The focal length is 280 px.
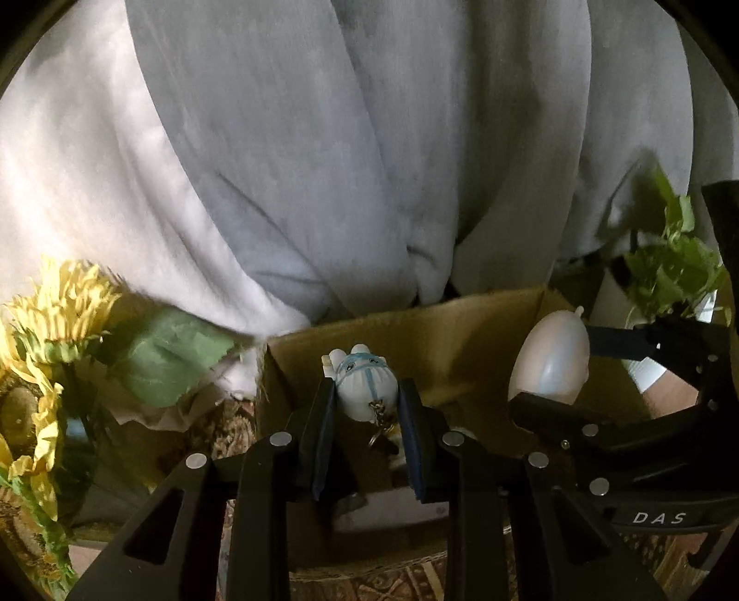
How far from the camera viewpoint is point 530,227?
18.8cm

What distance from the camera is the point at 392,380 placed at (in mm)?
113

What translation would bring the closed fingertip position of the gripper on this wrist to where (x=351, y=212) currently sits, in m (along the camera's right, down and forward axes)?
(-0.009, -0.097, 0.039)

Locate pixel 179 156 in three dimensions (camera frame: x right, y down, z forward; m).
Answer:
(-0.158, -0.133, 0.174)

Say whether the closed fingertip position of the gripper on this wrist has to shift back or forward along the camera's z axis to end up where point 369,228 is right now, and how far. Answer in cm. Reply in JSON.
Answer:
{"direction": "forward", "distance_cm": 5.2}

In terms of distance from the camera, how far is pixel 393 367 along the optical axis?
0.224m

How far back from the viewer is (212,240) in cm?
22.6

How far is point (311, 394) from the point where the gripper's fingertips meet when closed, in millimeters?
105

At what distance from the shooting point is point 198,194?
204 mm

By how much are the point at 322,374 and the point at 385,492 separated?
0.120 metres

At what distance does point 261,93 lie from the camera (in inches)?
4.08

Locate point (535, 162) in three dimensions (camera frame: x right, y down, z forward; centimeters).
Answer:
(11.1, -9.9, 14.3)

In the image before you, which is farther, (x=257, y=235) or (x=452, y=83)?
(x=257, y=235)

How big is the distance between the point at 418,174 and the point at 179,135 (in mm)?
189

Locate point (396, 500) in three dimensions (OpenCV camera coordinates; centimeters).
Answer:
(2.5, 15.9, 20.4)

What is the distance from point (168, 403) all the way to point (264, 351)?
7.6 cm

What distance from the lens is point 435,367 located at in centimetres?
23.7

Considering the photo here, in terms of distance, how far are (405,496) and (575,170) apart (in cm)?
29.8

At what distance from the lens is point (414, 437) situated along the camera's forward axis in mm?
81

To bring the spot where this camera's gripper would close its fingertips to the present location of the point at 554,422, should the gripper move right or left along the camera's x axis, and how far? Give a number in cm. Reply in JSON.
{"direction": "right", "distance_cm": 7.4}

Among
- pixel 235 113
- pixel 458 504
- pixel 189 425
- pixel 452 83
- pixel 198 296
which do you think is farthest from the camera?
pixel 189 425

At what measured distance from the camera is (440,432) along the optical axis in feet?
0.271

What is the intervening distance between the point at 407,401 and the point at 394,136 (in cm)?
15.1

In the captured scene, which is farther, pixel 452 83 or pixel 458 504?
pixel 452 83

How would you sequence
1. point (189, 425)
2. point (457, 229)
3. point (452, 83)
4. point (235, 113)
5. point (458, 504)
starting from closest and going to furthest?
point (458, 504) → point (235, 113) → point (452, 83) → point (457, 229) → point (189, 425)

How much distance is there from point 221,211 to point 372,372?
0.204m

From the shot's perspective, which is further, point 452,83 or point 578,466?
point 452,83
